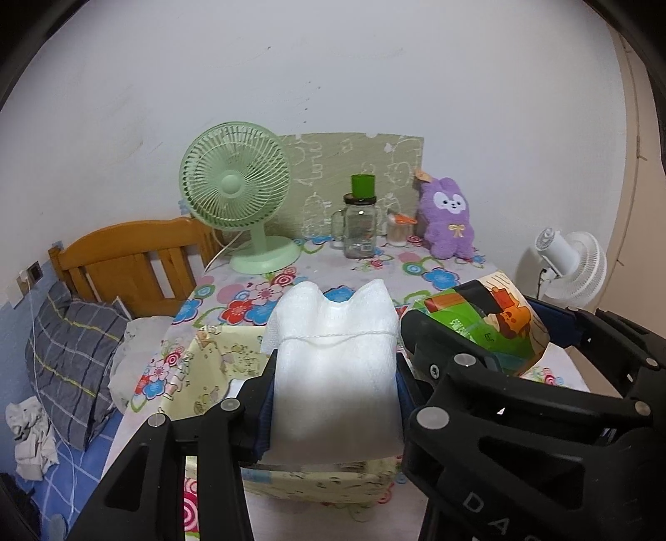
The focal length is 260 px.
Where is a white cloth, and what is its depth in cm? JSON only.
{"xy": [336, 406], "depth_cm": 8.6}
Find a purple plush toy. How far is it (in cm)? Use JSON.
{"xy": [449, 233], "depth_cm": 55.6}
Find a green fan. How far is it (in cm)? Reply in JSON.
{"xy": [234, 172], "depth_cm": 37.9}
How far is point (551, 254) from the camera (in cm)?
56.4
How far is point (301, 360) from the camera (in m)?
0.10
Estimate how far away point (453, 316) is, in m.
0.11
